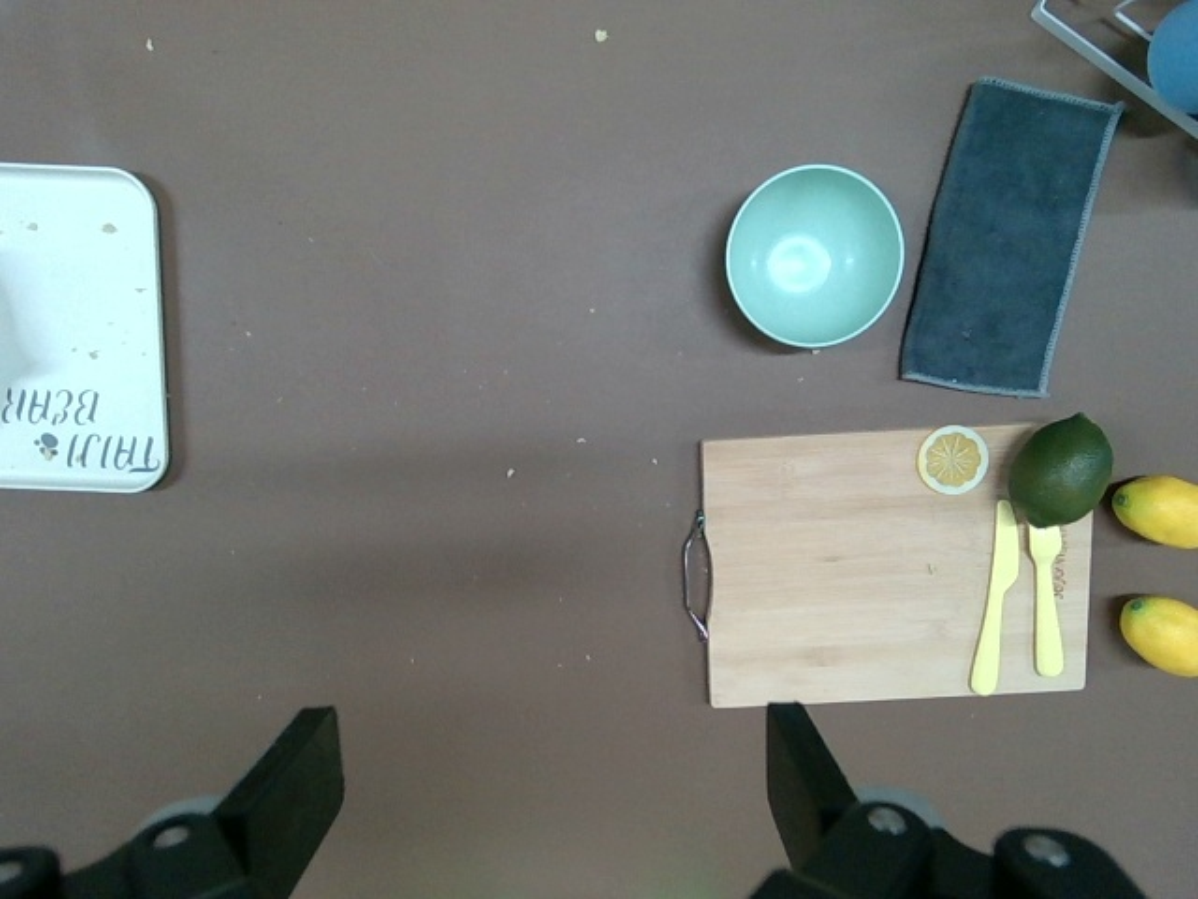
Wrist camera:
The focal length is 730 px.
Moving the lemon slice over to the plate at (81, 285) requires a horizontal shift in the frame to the left.
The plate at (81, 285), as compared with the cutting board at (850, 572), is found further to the left in the image.
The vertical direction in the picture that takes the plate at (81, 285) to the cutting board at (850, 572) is down.
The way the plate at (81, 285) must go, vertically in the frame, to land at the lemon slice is down.
